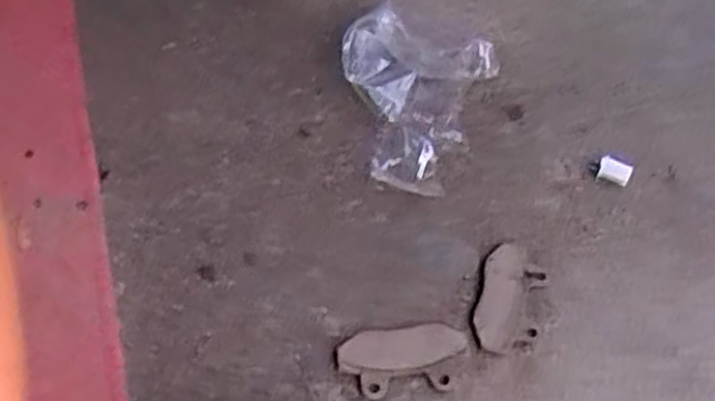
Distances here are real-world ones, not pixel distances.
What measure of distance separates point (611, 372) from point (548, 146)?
15.6 centimetres

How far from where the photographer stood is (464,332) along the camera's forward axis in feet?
1.456

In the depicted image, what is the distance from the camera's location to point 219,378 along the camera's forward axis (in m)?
0.433

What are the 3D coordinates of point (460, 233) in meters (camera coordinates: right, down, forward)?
(0.064, 0.020, 0.483)

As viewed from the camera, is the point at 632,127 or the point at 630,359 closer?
the point at 630,359

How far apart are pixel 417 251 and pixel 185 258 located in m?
0.141

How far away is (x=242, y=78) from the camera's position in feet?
1.846

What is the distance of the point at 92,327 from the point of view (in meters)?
0.440

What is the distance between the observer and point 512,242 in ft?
1.571

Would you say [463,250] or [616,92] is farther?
[616,92]

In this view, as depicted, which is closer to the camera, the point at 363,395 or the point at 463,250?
the point at 363,395

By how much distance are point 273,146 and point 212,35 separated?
0.423ft

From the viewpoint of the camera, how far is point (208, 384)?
1.416 ft

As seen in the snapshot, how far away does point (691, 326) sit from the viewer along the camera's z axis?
1.454ft

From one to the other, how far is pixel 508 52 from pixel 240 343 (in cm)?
27.1

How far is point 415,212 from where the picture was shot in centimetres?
49.1

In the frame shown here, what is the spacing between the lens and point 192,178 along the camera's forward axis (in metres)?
0.502

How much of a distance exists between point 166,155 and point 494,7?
0.252m

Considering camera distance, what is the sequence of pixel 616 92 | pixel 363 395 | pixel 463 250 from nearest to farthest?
pixel 363 395, pixel 463 250, pixel 616 92

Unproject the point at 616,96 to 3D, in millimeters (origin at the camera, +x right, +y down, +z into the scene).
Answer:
(176, -71, 529)

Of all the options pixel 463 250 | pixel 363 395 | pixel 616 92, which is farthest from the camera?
pixel 616 92

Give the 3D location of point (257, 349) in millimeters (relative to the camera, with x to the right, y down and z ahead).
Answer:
(-57, 85, 442)

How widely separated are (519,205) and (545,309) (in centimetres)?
7.5
